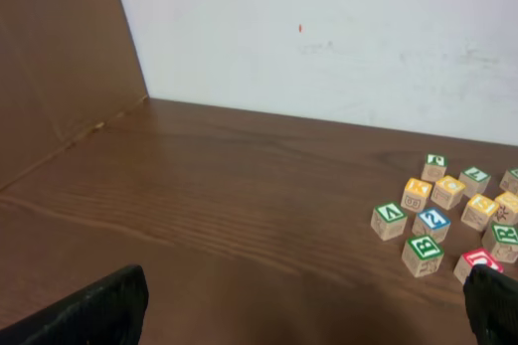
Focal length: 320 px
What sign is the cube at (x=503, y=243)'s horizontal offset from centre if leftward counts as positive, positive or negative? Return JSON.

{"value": "negative"}

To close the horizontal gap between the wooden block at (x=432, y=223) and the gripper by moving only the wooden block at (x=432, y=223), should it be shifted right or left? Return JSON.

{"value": "left"}

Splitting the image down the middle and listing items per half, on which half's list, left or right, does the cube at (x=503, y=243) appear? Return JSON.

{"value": "right"}

